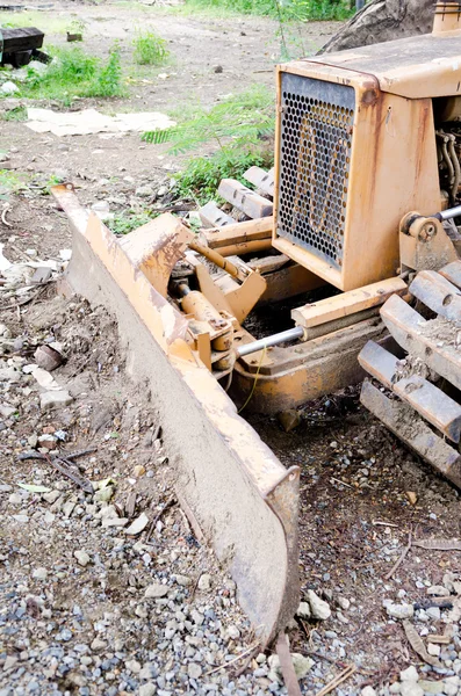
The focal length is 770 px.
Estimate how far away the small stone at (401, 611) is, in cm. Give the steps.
Endpoints: (385, 610), (413, 611)
Real size ~ 10.1 cm
Apparent size = sqrt((413 - 385)**2 + (611 - 610)**2) = 28 px
Depth = focal length * real size / apparent size = 770 * 10.1 / 28 = 277.8 cm
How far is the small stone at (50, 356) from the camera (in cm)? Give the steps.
Endpoints: (35, 351), (61, 365)
Real size ~ 15.4 cm
Apparent size = sqrt((61 - 35)**2 + (365 - 351)**2) = 30 px
Depth = focal length * real size / apparent size = 770 * 15.4 / 30 = 395.3 cm
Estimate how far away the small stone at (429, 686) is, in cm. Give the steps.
Endpoints: (418, 684), (443, 685)
Real size ~ 8.0 cm
Apparent size = sqrt((443 - 418)**2 + (685 - 684)**2) = 25 px
Depth = focal length * real size / apparent size = 770 * 8.0 / 25 = 246.4 cm
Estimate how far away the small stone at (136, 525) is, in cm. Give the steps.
Endpoints: (145, 514), (127, 534)
Real size ~ 10.7 cm
Apparent size = sqrt((145 - 127)**2 + (534 - 514)**2) = 27 px
Depth = focal length * real size / apparent size = 770 * 10.7 / 27 = 305.1 cm
